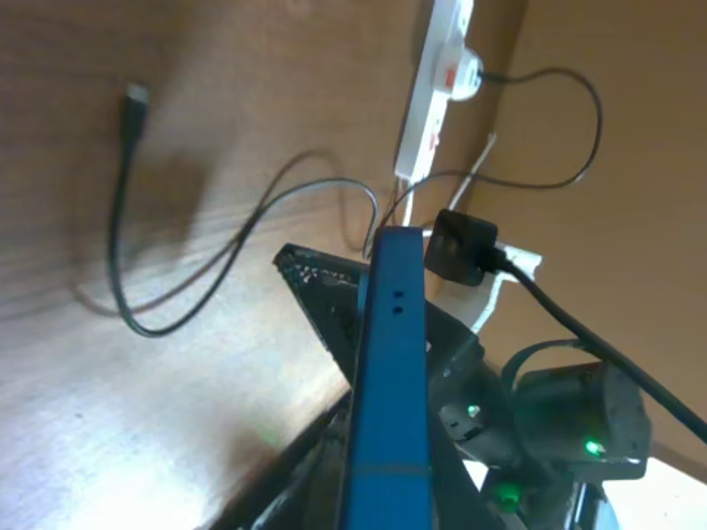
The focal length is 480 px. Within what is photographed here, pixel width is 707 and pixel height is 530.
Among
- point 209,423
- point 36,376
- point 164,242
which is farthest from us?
point 209,423

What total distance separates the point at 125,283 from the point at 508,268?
0.225 meters

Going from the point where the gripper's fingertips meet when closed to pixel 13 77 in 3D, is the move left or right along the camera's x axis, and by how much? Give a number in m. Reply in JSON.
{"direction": "left", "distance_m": 0.141}

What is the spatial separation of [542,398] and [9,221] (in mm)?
288

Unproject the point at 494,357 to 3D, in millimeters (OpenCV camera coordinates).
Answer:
(304, 198, 1006)

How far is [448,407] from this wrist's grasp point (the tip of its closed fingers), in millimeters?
206

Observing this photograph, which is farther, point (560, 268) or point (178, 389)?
point (560, 268)

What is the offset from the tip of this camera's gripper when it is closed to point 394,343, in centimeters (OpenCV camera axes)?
(0.0, -2.0, -0.8)

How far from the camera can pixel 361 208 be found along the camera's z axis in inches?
20.40

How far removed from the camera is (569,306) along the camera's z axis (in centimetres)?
88.6

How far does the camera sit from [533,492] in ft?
1.003

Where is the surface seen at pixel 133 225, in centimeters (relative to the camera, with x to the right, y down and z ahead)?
(-12.0, -2.1, 27.4)

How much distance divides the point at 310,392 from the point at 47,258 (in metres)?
0.390

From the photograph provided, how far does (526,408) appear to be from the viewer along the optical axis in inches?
11.32

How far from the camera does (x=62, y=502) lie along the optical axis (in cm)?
30.4

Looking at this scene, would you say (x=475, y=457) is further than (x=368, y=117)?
No

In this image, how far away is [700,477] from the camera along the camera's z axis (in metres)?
0.831

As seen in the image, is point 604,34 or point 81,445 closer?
point 81,445

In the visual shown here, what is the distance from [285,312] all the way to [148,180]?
21.2cm

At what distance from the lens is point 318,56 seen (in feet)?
1.177

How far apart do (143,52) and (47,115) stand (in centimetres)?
5.5

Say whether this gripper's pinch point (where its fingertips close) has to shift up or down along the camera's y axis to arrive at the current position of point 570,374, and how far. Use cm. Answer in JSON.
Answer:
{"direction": "down", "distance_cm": 3.2}

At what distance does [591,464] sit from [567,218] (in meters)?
0.664

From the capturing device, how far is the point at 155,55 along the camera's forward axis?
0.247 m

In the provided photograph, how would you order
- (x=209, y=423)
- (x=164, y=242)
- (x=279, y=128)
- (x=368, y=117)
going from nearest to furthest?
(x=164, y=242) → (x=279, y=128) → (x=209, y=423) → (x=368, y=117)

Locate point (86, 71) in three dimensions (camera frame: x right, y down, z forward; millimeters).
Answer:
(-118, -86, 222)

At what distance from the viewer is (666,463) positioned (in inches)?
33.83
